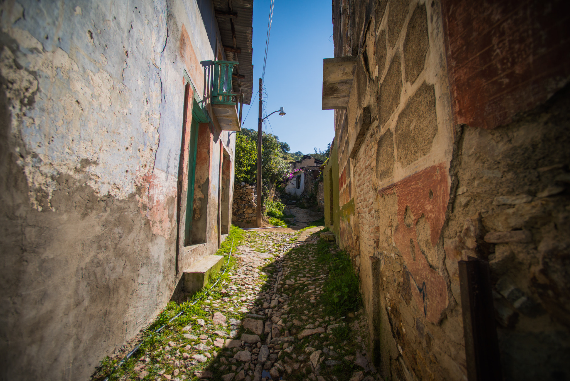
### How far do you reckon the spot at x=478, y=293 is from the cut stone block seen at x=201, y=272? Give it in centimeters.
293

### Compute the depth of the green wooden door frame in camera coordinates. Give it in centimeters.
442

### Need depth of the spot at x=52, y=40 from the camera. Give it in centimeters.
189

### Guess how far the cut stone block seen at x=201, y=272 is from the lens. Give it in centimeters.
346

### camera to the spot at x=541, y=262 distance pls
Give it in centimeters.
123

